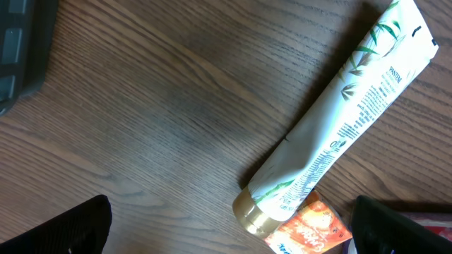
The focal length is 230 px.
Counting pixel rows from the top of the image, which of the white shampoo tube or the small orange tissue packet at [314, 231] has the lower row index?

the white shampoo tube

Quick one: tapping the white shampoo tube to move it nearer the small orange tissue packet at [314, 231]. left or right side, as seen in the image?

right

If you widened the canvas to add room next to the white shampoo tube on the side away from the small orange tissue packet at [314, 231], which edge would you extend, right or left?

right

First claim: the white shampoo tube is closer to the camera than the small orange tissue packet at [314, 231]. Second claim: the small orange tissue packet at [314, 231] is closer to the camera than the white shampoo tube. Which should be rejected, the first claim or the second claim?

the second claim

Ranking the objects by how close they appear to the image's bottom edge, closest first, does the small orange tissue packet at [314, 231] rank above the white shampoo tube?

yes

